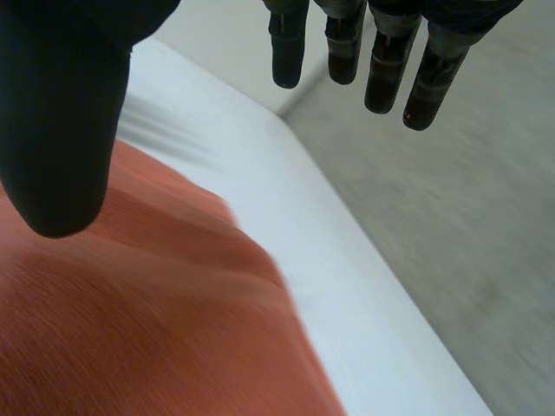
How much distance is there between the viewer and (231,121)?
57.6 cm

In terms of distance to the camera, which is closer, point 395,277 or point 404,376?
point 404,376

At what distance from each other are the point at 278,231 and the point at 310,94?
1.774 feet

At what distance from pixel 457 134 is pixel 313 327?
18.70 inches

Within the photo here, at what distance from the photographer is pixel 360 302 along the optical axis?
430 mm

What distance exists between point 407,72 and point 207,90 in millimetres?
401

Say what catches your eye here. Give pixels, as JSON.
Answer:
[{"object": "cloth", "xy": [157, 321]}]

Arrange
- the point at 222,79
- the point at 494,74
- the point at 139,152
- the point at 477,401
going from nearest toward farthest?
the point at 139,152, the point at 477,401, the point at 494,74, the point at 222,79

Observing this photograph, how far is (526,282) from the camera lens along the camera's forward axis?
500 mm

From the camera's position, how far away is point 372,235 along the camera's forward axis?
665 mm

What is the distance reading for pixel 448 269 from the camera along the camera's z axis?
1.868 feet

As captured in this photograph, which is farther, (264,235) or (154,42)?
(154,42)

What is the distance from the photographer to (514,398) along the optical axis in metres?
0.48

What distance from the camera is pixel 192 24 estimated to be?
629 millimetres

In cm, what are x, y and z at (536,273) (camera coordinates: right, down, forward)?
(38.3, 10.0, 49.5)

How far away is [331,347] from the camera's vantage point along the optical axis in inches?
12.16

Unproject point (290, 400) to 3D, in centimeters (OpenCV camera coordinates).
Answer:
(1.1, 12.7, 22.0)

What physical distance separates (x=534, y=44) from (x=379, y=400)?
60.8cm
